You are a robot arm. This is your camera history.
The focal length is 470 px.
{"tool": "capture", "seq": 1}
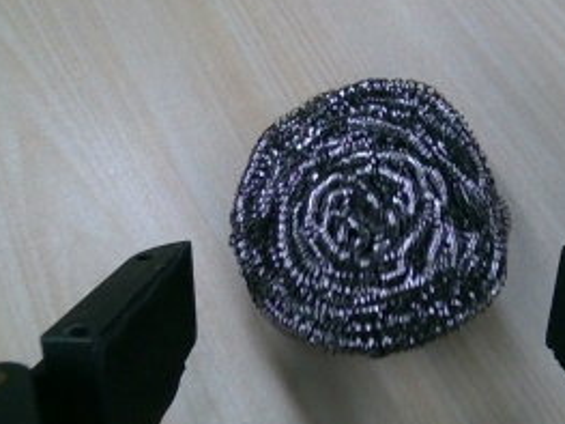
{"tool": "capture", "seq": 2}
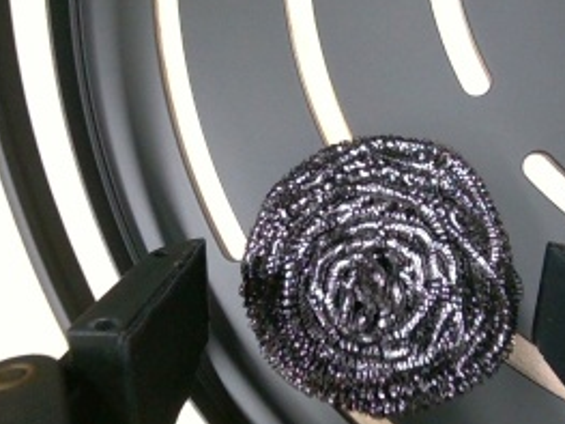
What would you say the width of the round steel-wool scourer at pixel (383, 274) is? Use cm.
Approximately 5.6 cm

